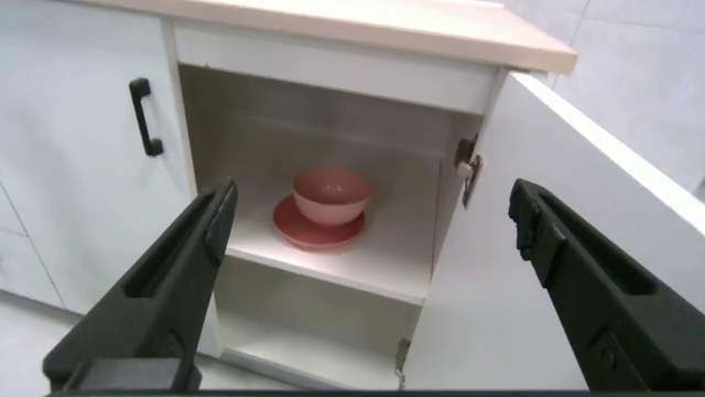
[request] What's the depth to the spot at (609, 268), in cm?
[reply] It's roughly 8.6 cm from the lens.
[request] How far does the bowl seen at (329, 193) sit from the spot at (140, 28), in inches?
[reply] 15.4 in or so.
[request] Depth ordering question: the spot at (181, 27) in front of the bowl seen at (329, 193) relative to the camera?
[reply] Yep
